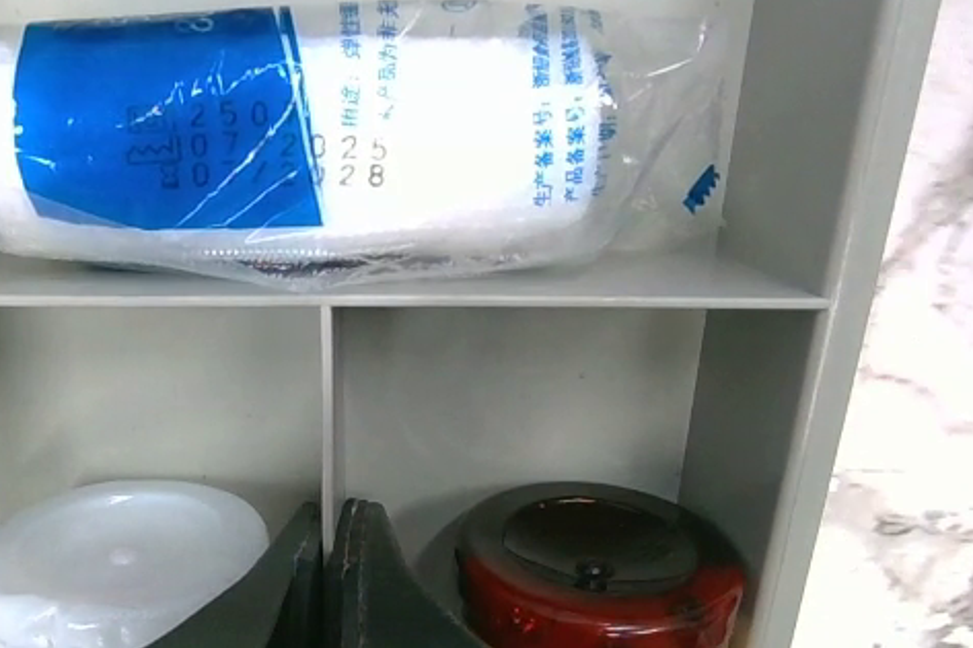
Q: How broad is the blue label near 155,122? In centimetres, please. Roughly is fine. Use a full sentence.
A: For the blue label near 155,122, the width is 4 centimetres.
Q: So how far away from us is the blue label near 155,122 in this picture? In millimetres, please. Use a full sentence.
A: The blue label near 155,122 lies at roughly 107 millimetres from the camera.
